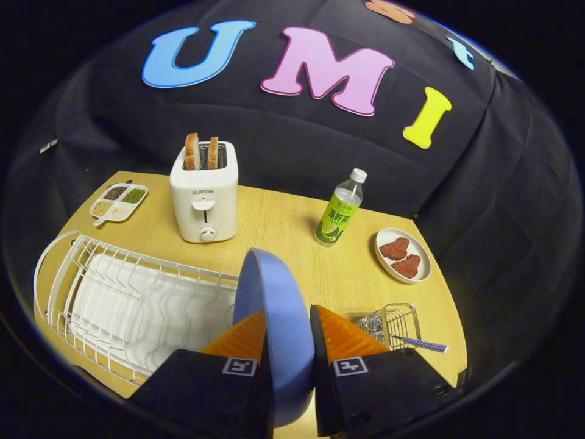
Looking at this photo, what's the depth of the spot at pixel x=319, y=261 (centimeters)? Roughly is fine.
43 cm
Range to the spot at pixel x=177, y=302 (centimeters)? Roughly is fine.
27 cm
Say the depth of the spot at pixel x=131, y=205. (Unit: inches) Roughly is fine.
15 in
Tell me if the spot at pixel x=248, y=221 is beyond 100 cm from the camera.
No
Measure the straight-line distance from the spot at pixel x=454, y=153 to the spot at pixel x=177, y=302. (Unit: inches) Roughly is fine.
44 in
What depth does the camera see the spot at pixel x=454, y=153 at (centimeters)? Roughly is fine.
63 cm
